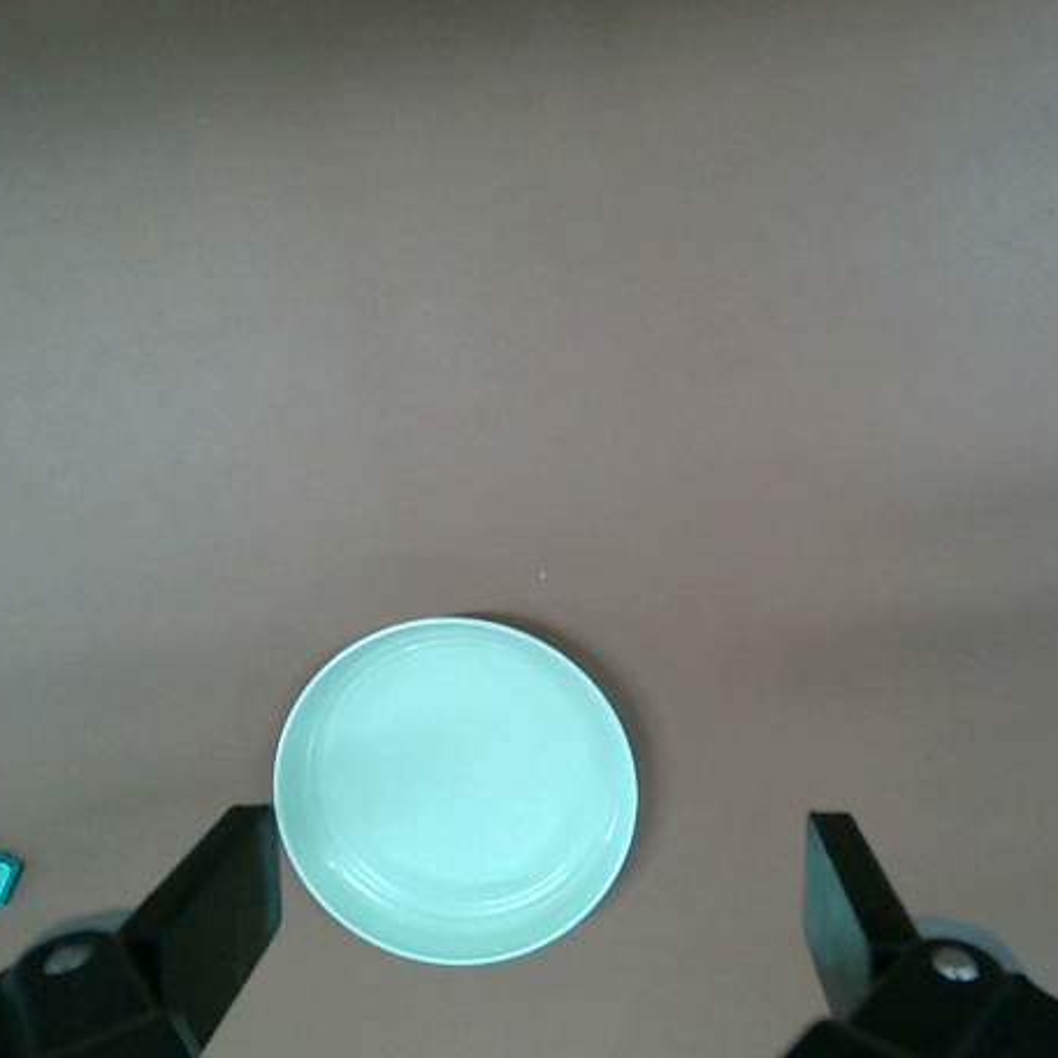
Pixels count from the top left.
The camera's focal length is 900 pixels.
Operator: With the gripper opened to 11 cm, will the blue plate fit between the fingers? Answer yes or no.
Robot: no
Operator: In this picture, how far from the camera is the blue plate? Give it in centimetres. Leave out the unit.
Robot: 51.0
